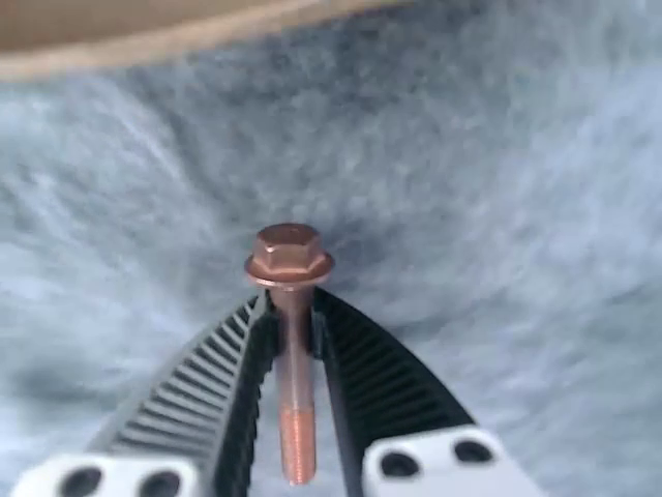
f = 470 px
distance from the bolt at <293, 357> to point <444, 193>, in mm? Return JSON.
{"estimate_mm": 56}
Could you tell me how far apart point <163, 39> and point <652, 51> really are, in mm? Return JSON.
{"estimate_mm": 111}
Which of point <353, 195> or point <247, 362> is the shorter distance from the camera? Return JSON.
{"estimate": "point <247, 362>"}
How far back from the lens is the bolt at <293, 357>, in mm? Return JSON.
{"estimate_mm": 113}
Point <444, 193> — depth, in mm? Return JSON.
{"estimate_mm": 118}
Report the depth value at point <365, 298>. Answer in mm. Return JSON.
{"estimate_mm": 128}
